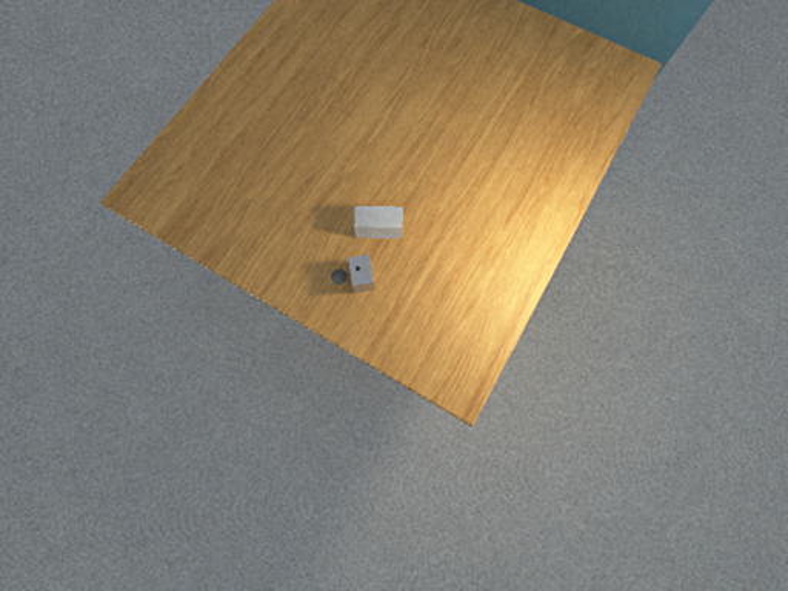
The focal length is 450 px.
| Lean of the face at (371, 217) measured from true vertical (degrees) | 90° |
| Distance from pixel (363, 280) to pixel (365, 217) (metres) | 0.161 m |
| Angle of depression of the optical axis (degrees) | 74° |
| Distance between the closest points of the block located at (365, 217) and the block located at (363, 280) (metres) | 0.068 m |
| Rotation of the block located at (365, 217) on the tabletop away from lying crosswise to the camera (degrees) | 1° |
